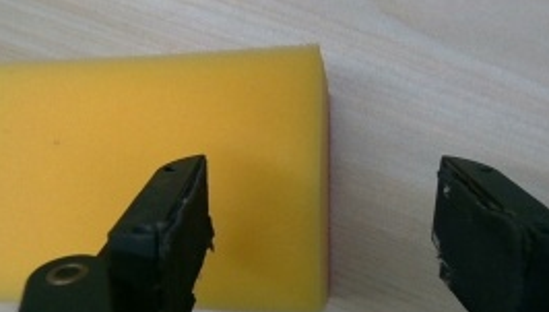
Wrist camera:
### So how far away from us is the point at (38, 234) in this picture?
Options: 24.0 cm | 12.2 cm
12.2 cm

### what depth is the yellow sponge at pixel (137, 170) at
Options: 12.1 cm | 2.5 cm | 5.5 cm
12.1 cm

### Tell me which of the point at (153, 292) and the point at (331, 248) is more distant from the lens.
Options: the point at (153, 292) | the point at (331, 248)
the point at (331, 248)

### Is the point at (184, 129) farther from the camera than the point at (155, 310), or is it the other way around?
Options: the point at (184, 129) | the point at (155, 310)
the point at (184, 129)

### What's the length of the vector from the yellow sponge at pixel (137, 170) to the point at (153, 292)?
Options: 41.1 cm | 11.3 cm | 5.9 cm | 21.5 cm
5.9 cm

### How far does the point at (213, 81) lie from the point of view of this shot?
Options: 54.6 cm | 12.4 cm | 33.3 cm | 20.3 cm
12.4 cm

